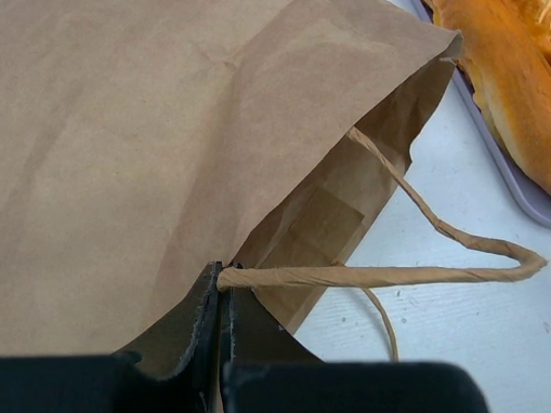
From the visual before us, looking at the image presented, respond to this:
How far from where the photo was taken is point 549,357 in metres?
0.29

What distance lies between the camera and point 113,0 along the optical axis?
9.89 inches

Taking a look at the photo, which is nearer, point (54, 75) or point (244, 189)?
point (244, 189)

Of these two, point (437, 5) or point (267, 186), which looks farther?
point (437, 5)

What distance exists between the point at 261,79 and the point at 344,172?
128 mm

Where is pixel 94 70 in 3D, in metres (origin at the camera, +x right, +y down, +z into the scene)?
(-0.103, -0.077, 0.233)

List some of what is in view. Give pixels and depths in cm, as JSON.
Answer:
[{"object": "paper bag", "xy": [118, 122], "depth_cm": 21.7}]

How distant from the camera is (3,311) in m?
0.20

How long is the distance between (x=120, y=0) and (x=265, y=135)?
0.15 meters

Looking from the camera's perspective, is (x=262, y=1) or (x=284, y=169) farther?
(x=262, y=1)

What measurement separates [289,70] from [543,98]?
8.29 inches

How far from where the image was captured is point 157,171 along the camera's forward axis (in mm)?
200

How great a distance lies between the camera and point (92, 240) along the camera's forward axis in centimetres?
19.9

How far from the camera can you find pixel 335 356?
294 millimetres

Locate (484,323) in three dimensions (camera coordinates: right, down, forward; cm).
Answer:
(14.6, 8.2, 30.2)

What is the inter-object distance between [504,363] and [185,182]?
250mm

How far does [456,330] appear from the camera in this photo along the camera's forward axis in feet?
0.98

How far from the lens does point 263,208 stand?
14.8cm
